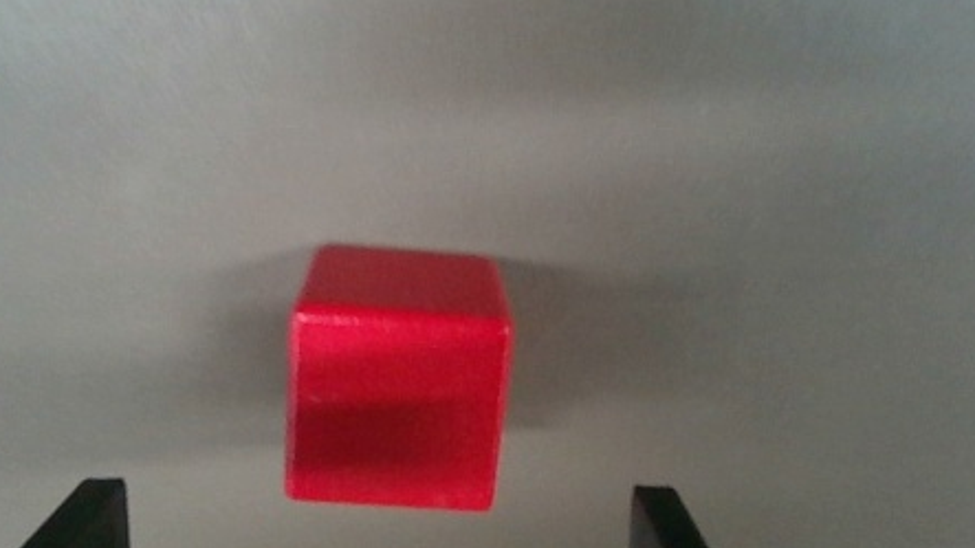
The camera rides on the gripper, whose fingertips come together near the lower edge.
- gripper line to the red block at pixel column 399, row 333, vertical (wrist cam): up by 32mm
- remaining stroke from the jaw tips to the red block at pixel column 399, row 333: 35mm
